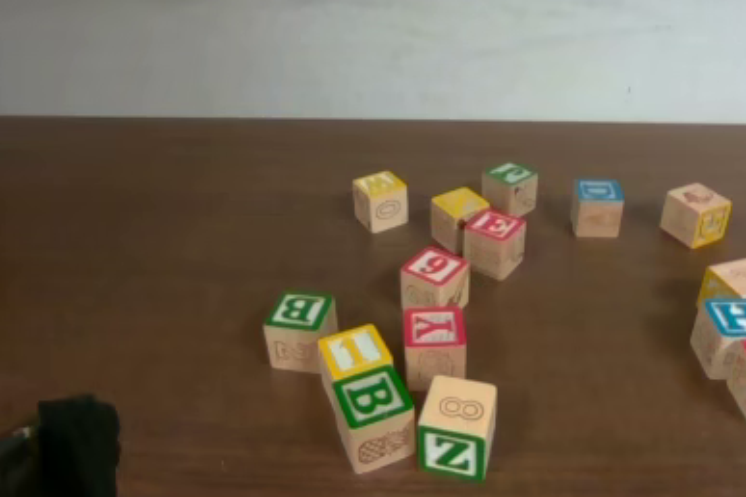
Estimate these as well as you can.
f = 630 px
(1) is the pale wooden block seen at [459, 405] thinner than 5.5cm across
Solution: Yes.
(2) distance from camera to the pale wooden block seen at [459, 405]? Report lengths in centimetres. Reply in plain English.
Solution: The distance from the camera to the pale wooden block seen at [459, 405] comes out to 27.4cm.
